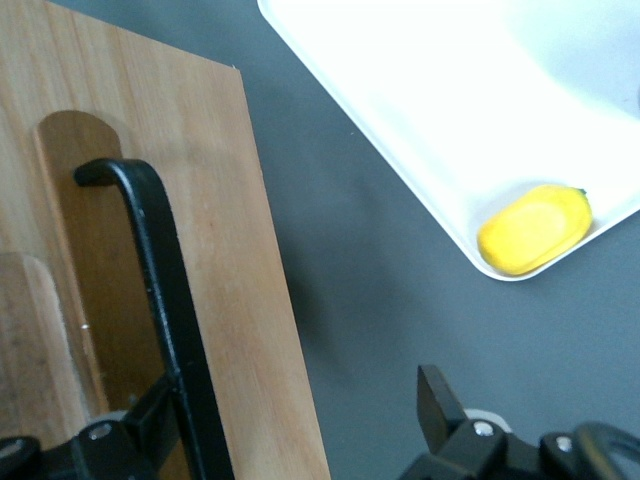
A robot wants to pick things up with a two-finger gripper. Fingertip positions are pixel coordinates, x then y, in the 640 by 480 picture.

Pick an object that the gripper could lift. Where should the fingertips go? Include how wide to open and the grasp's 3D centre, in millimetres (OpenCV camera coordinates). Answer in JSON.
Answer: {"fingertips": [[472, 226], [595, 235]], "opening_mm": 88, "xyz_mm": [165, -8, 308]}

